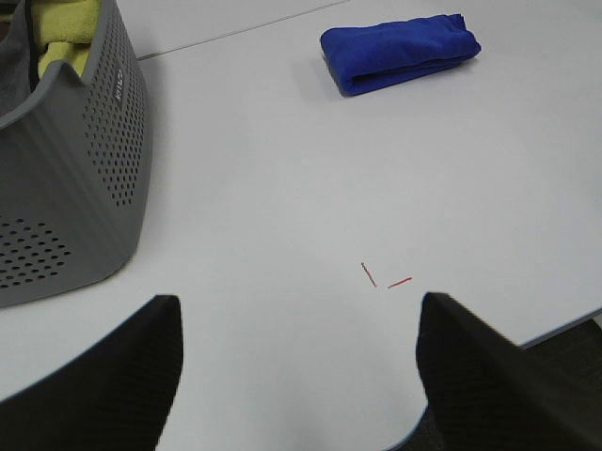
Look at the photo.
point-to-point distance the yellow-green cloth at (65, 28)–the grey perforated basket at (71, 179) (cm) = 20.8
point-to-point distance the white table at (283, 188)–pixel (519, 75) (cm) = 33.2
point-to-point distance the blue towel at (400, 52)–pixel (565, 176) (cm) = 23.0
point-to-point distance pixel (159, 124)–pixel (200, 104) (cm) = 5.8
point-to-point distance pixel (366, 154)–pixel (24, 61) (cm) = 35.1
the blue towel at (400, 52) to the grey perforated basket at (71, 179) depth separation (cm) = 21.8
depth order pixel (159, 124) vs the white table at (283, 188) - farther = pixel (159, 124)
